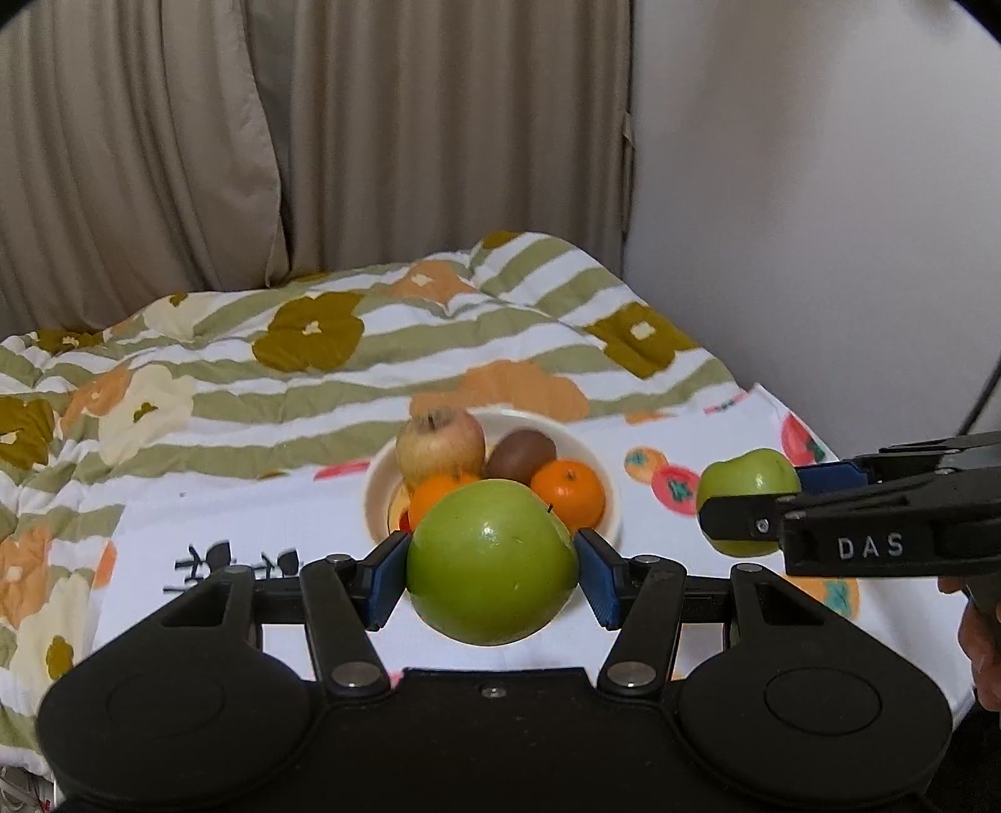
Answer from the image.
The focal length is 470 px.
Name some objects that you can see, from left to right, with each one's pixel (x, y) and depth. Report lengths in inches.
1. striped floral blanket: [201, 391]; 30.3 in
2. white bowl: [383, 489]; 14.5 in
3. beige curtain: [401, 129]; 41.7 in
4. orange fruit: [432, 489]; 11.7 in
5. brown kiwi: [519, 454]; 14.6 in
6. orange fruit: [575, 493]; 13.0 in

